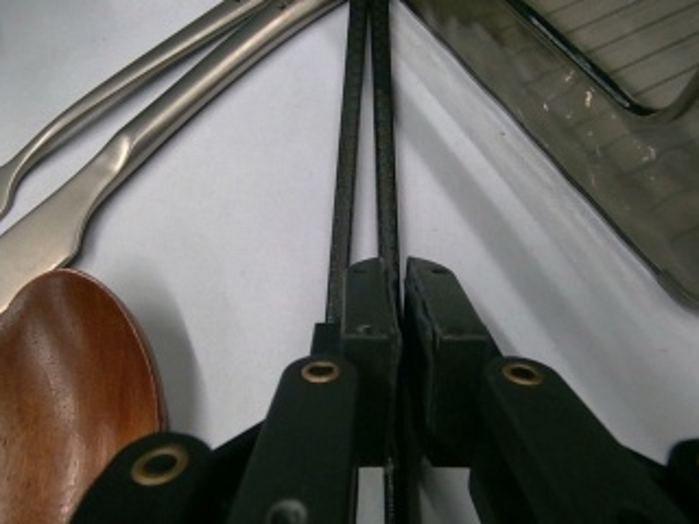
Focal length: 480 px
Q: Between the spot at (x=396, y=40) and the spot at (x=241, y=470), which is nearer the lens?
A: The spot at (x=241, y=470).
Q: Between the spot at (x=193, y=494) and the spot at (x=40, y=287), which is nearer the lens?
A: The spot at (x=193, y=494).
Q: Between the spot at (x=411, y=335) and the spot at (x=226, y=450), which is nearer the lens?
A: The spot at (x=226, y=450).
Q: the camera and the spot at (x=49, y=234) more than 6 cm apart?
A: Yes.
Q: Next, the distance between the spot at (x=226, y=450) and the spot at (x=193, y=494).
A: 1.1 cm.
